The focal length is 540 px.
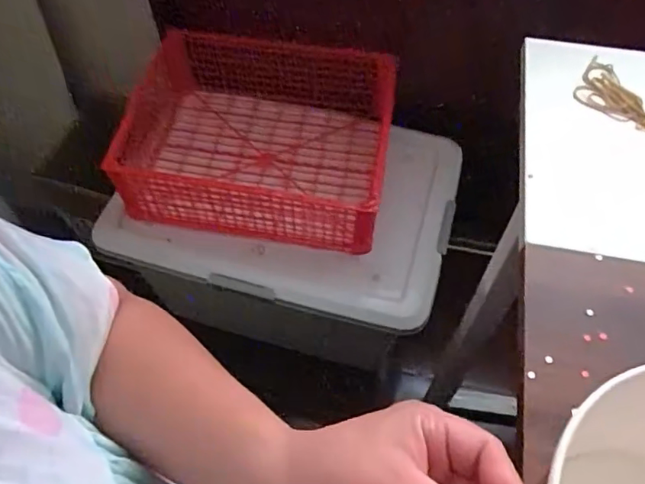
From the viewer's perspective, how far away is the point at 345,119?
1.08 meters

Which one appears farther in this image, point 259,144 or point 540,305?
point 259,144

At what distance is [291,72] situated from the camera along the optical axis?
106.4 centimetres

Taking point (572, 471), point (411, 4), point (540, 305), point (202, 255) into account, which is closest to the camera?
point (572, 471)

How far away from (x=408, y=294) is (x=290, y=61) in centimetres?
50.1

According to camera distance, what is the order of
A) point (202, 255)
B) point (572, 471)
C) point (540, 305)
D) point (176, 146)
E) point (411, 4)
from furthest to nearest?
point (176, 146) > point (202, 255) > point (411, 4) > point (540, 305) > point (572, 471)

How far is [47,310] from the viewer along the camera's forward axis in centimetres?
27.5

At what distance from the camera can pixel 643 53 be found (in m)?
0.61

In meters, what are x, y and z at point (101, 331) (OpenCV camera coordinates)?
(-0.133, 0.054, 0.323)

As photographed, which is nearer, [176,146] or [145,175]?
[145,175]

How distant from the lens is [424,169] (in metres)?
1.13

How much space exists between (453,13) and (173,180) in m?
0.54

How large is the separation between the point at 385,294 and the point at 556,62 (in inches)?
17.48

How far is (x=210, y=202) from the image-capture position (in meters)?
0.93

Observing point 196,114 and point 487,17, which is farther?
point 196,114

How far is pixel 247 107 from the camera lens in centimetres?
109.5

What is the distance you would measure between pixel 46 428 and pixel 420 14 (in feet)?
2.67

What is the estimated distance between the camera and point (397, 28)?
90.2 centimetres

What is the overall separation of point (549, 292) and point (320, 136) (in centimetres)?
71.6

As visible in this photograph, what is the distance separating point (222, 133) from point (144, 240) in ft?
0.90

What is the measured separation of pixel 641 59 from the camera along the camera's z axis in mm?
603

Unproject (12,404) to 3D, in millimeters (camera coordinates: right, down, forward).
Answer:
(-138, 72, 239)

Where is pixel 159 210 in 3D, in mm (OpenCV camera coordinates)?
(-291, -56, 954)
